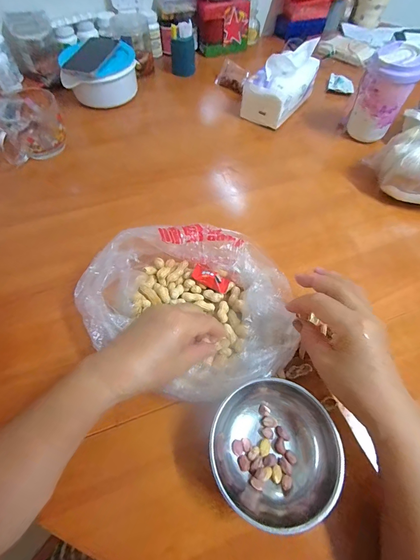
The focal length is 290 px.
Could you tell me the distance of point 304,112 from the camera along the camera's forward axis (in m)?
0.650

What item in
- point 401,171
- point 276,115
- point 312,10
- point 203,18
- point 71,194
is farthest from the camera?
point 312,10

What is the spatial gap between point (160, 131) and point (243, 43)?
40.6 centimetres

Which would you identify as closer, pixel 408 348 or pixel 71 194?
pixel 408 348

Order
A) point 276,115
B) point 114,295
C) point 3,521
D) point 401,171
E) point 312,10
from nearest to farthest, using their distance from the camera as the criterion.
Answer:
point 3,521, point 114,295, point 401,171, point 276,115, point 312,10

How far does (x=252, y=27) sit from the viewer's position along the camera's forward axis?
0.804 metres

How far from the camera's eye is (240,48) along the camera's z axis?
0.783 meters

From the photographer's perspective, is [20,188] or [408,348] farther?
[20,188]

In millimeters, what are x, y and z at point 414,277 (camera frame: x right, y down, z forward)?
(296, -4, 414)

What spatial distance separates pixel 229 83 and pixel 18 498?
2.708 feet

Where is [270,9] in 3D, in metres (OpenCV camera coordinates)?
(0.177, -0.788, 0.834)

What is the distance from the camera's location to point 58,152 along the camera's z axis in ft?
1.853

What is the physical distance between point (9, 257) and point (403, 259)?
592 millimetres

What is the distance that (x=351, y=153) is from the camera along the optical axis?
56.7 cm

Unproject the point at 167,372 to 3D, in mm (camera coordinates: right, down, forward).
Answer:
(-40, 88, 271)

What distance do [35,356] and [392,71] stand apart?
2.251 feet

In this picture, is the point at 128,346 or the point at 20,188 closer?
the point at 128,346

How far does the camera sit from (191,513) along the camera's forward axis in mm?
279

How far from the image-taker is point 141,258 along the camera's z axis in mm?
386

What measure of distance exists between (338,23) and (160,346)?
1144mm

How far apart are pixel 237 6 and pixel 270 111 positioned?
1.257 feet

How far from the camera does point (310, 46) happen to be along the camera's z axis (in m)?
0.579

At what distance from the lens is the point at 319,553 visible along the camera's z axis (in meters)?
0.264
